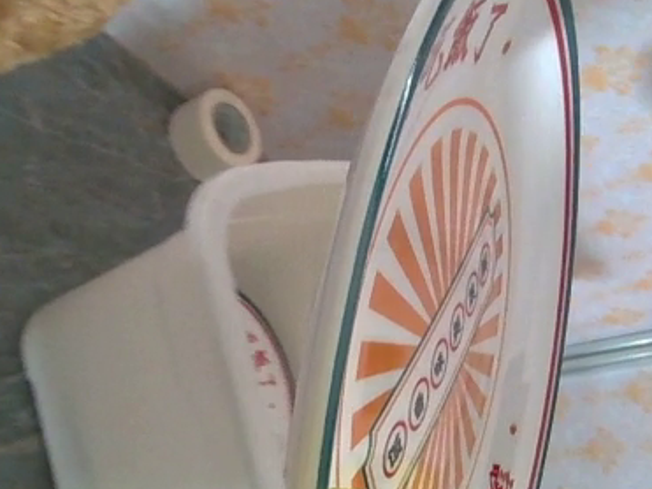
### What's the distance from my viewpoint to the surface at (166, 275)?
Approx. 0.303 meters

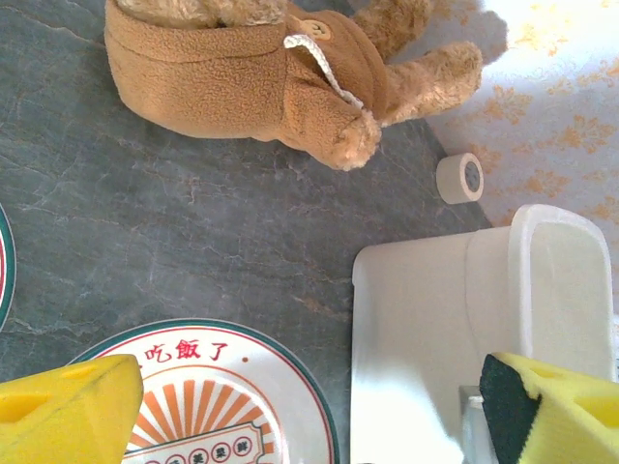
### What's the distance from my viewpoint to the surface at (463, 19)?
Approx. 0.396 meters

